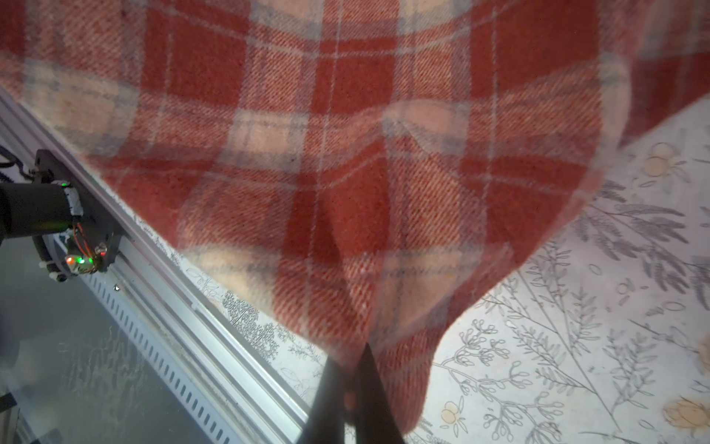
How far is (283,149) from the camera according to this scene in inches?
5.73

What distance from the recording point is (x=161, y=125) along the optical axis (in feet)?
0.402

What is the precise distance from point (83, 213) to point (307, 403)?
1.197 feet

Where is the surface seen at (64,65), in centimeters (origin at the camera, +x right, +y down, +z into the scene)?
(-11.3, -5.5, 9.8)

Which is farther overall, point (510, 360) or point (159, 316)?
point (159, 316)

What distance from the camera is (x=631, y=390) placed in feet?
0.502

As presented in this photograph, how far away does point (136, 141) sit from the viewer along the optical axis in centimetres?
11.9

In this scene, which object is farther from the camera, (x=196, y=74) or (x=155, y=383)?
(x=155, y=383)

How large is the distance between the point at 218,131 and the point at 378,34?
0.340ft

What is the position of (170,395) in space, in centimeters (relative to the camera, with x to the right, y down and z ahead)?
(-22.6, 21.1, 31.3)

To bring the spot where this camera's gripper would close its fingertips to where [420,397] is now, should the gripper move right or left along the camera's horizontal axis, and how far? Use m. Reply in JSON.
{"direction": "right", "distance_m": 0.027}

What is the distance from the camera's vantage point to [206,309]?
28.1 cm

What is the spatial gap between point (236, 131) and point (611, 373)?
0.266 m

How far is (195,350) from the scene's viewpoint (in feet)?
0.960

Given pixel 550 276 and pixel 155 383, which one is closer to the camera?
pixel 550 276

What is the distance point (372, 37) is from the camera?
0.472ft

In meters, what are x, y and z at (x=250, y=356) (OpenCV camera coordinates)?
(-0.106, 0.138, 0.263)

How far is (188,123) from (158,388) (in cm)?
35.7

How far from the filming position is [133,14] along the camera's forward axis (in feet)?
0.347

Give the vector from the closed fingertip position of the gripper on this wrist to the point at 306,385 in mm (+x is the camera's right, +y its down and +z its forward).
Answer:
(-42, 103, 146)

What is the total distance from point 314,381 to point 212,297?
5.52 inches

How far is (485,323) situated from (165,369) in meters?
0.371

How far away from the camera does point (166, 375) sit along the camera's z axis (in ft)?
1.026

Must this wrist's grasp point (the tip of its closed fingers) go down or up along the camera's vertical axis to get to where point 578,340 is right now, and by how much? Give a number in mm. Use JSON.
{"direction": "down", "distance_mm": 25}

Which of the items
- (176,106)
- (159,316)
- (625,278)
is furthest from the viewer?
(159,316)

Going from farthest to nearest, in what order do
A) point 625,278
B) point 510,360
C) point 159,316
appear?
point 159,316
point 510,360
point 625,278

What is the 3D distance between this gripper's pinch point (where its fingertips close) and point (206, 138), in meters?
0.123
